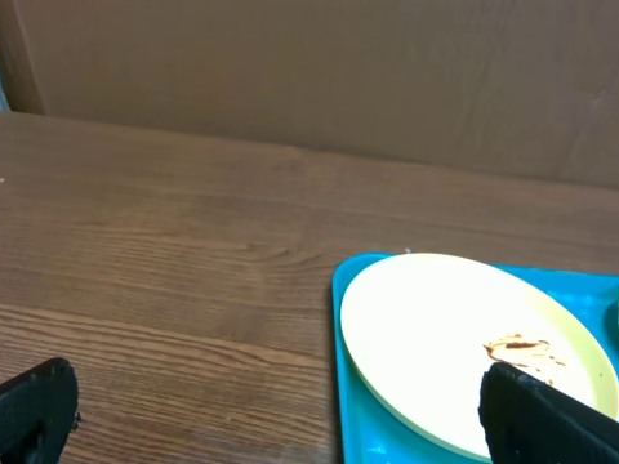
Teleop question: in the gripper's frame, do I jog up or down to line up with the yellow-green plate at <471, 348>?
Down
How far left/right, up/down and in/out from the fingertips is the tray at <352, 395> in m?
0.049 m right; 0.145 m down; 0.130 m forward
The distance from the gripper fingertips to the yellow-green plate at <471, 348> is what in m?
Approximately 0.266 m
